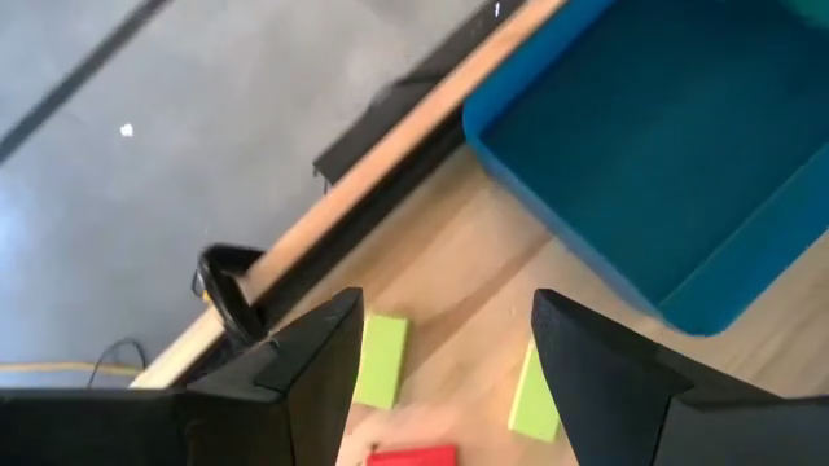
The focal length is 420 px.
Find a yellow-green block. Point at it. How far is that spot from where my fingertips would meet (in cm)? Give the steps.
Where the fingertips would meet: at (456, 310), depth ≈ 11.0 cm
Yellow-green block: at (384, 332), depth ≈ 28.7 cm
Forward = object depth - fingertip depth = 28.7 - 11.0 = 17.7 cm
Right of the fingertips ≈ -3.3 cm
Down from the fingertips ≈ 4.6 cm
Distance = sqrt(forward^2 + right^2 + down^2) = sqrt(17.7^2 + (-3.3)^2 + 4.6^2) = 18.6 cm
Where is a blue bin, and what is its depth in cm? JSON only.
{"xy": [645, 121], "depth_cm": 29.5}
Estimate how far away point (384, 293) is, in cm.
30.5
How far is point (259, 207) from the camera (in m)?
1.244
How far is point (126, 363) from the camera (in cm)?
125.3
